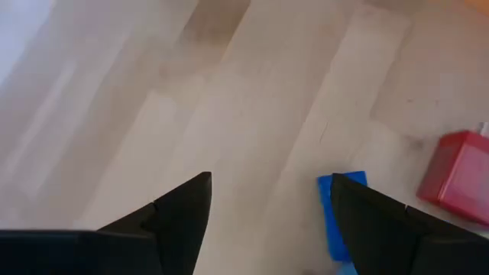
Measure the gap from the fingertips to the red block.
The distance separating the red block from the fingertips is 147 mm.

